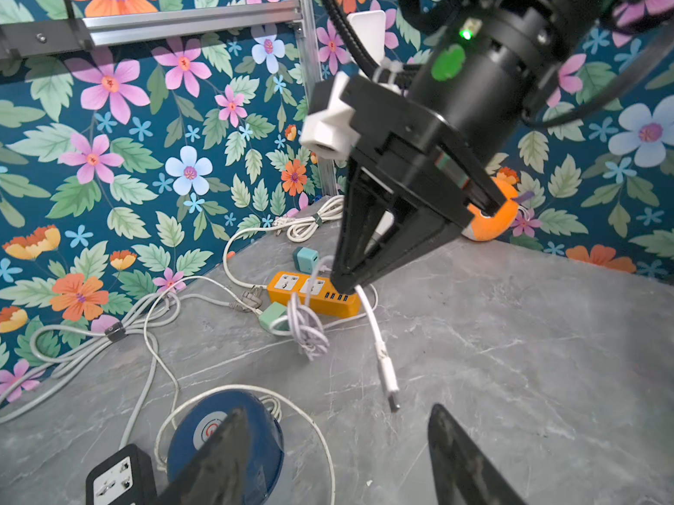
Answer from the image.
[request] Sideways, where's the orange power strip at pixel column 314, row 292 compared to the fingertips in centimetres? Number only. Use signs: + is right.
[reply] -4.6
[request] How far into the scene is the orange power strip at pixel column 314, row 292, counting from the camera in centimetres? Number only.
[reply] 46.9
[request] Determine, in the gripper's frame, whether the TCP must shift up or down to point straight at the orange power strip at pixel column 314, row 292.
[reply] down
